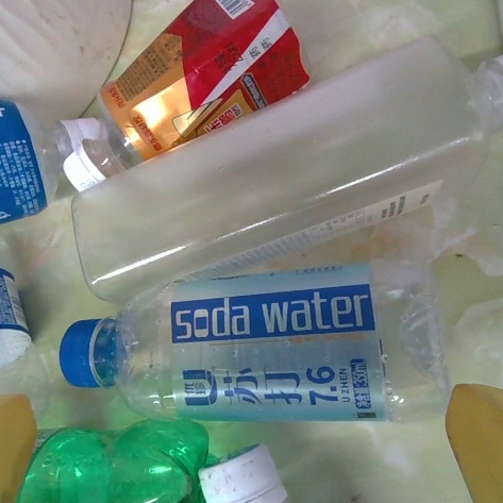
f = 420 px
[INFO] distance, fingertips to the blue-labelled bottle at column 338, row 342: 6 centimetres
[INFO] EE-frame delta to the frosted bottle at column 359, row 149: right 5 centimetres, then up 4 centimetres, then forward 9 centimetres
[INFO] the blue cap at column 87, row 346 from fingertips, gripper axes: left 7 centimetres, then down 5 centimetres, then forward 8 centimetres
